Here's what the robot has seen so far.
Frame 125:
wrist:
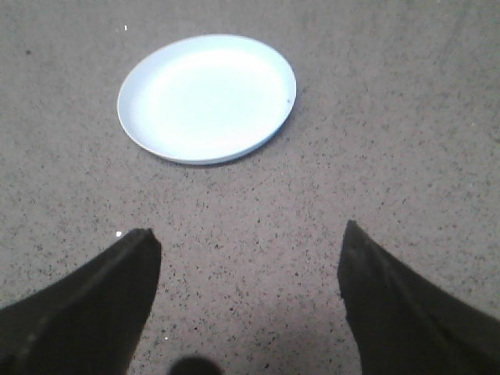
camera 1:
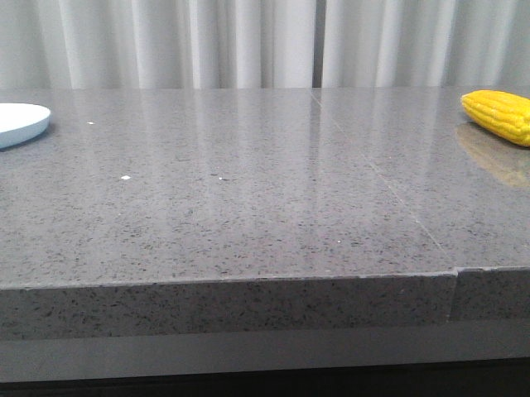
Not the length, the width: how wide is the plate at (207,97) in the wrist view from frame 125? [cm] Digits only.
18.2

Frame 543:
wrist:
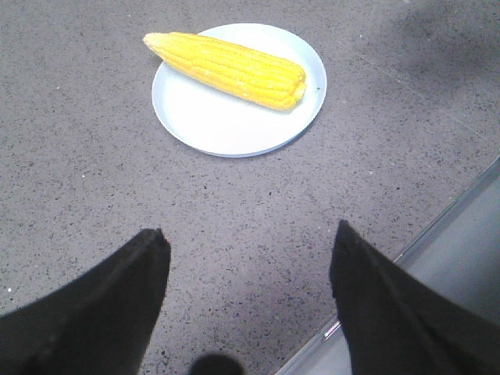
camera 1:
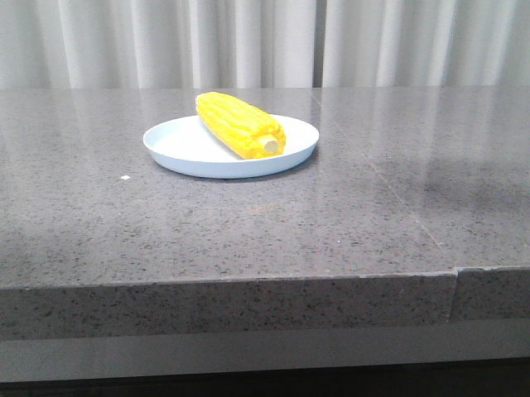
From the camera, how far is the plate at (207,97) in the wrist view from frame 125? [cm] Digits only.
41.4

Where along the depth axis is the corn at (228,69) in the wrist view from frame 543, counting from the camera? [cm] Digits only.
37.8

